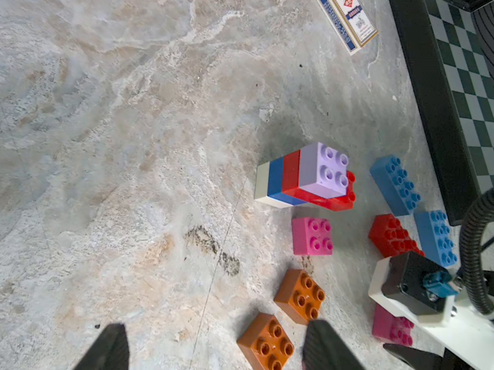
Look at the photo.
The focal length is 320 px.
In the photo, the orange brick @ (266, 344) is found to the right of the gripper.
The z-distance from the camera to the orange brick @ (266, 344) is 10 inches.
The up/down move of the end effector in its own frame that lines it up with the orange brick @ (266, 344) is 6 inches down.
